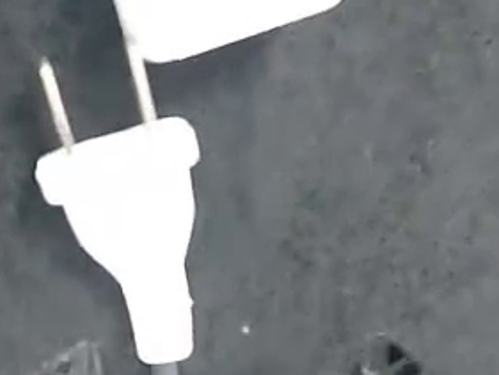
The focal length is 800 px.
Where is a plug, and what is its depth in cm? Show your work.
Location: (121, 185)
Edge pixels: (49, 200), (195, 205)
Size in pixels = √((195 − 49)² + (205 − 200)²) = 146 px
Physical size ≈ 2.3 cm
Depth = focal length × physical size ÷ size in pixels = 800 × 2.3 ÷ 146 = 12.6 cm
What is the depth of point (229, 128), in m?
0.132
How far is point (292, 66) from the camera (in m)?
0.132
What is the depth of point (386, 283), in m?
0.146
